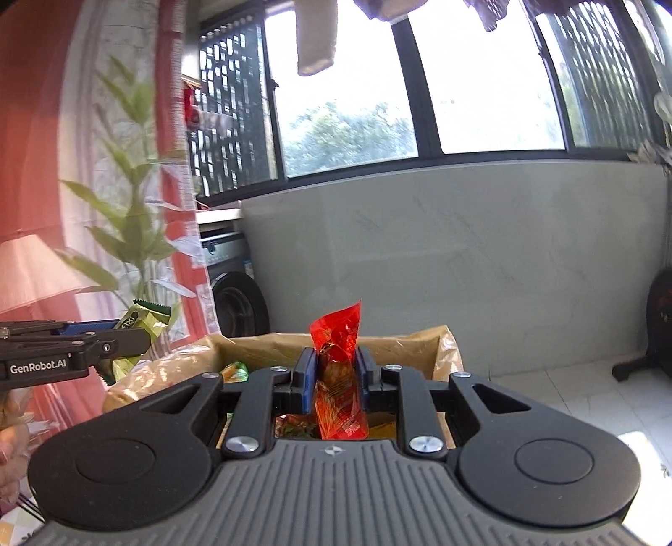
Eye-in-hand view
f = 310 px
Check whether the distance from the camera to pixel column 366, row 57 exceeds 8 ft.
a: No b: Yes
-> a: No
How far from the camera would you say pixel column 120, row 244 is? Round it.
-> 2 ft.
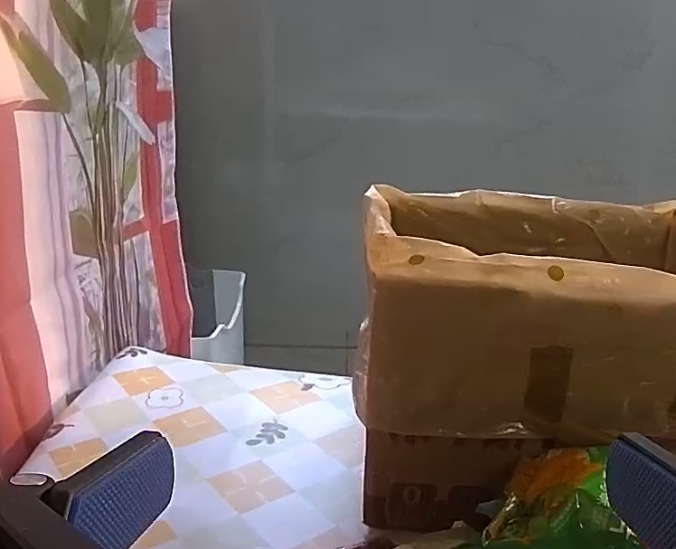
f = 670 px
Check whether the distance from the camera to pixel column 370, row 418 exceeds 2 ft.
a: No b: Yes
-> a: No
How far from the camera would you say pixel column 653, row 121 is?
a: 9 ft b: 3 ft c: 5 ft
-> c: 5 ft
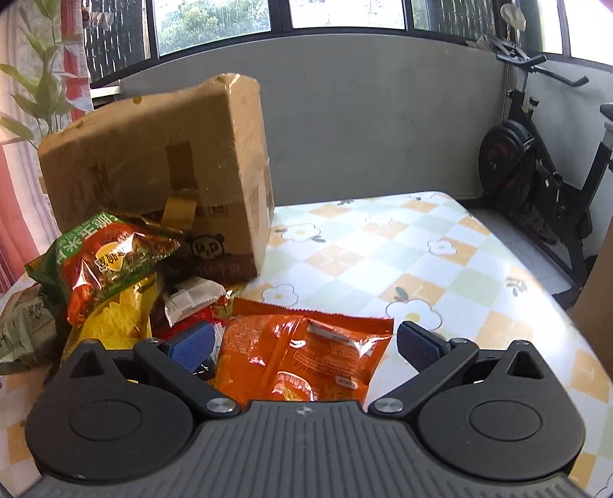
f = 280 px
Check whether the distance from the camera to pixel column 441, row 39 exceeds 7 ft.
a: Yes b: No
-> b: No
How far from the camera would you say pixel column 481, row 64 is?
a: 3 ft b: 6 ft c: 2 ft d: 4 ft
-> d: 4 ft
